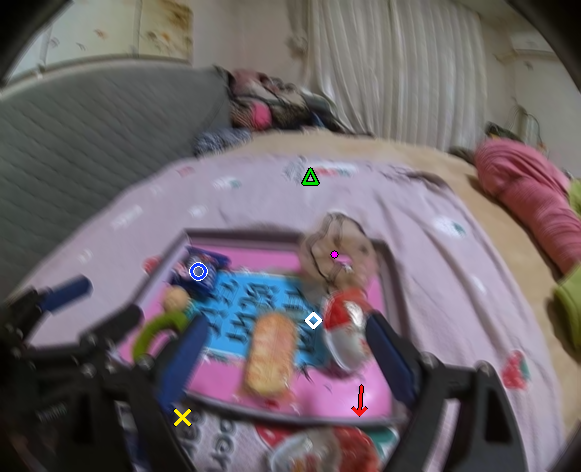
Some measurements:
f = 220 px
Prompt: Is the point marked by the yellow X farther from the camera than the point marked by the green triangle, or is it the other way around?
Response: The point marked by the green triangle

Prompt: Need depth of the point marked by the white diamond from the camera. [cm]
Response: Approximately 23 cm

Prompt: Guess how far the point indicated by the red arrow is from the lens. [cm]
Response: Approximately 14 cm

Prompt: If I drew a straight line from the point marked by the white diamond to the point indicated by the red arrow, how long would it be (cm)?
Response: Approximately 11 cm

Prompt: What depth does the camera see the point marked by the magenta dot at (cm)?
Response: Approximately 24 cm

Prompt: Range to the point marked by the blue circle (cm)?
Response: Approximately 26 cm

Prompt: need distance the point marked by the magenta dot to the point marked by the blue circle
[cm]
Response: Approximately 16 cm

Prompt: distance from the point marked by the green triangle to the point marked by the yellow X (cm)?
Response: Approximately 55 cm

